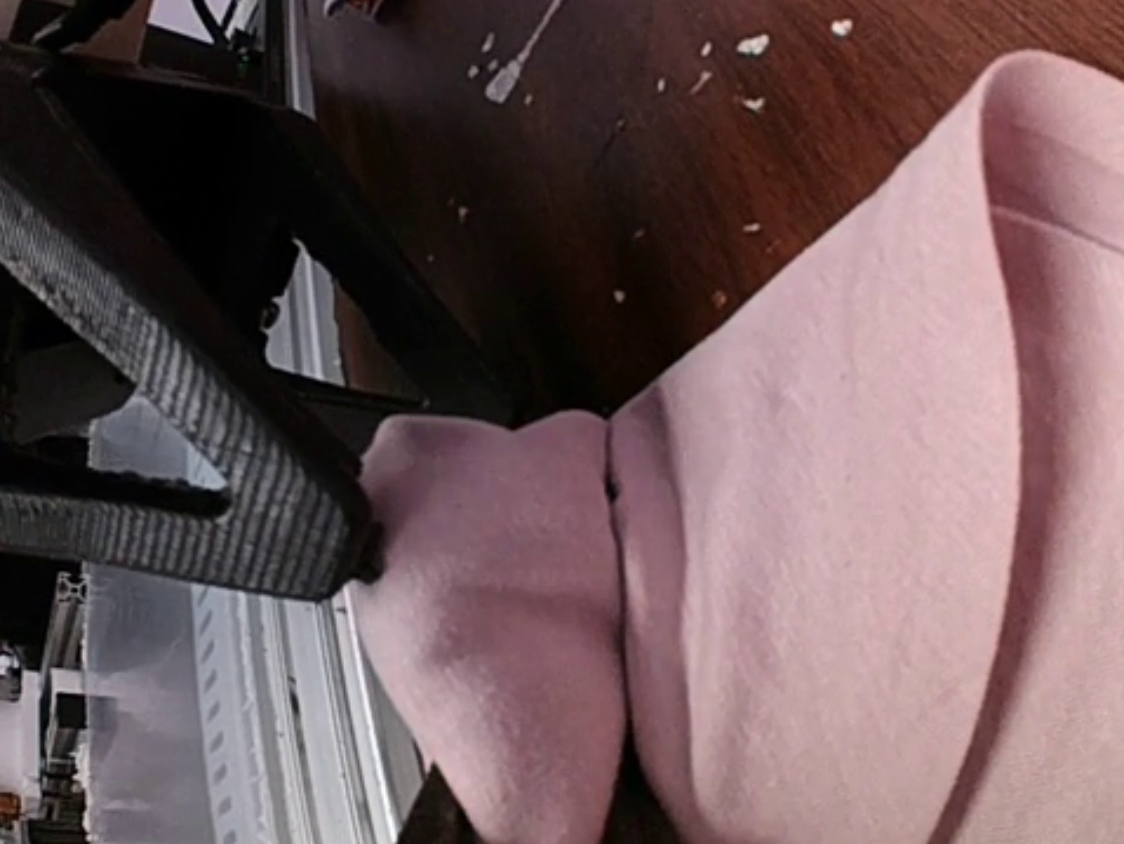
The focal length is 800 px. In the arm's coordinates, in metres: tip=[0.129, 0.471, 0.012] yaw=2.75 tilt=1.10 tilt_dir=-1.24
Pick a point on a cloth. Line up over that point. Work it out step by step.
Cloth: at (906, 577)
Where the gripper would land: (595, 780)
Gap right in the image ≈ 0.047 m
Gap up in the image ≈ 0.024 m
Image right, in the arm's axes = (cos(yaw), sin(yaw)) = (cos(2.75), sin(2.75)) = (-0.924, 0.382)
Image up, in the arm's axes = (-sin(yaw), cos(yaw)) = (-0.382, -0.924)
Move = gap right × image right + gap up × image up = 0.047 × (-0.924, 0.382) + 0.024 × (-0.382, -0.924) = (-0.053, -0.004) m
Goal = tip + move = (0.129, 0.471) + (-0.053, -0.004) = (0.076, 0.467) m
Distance to move = √((-0.053)² + (-0.004)²) = 0.053 m
Lined up before moving (within 0.02 m)? 0.053 ≥ 0.02, so no
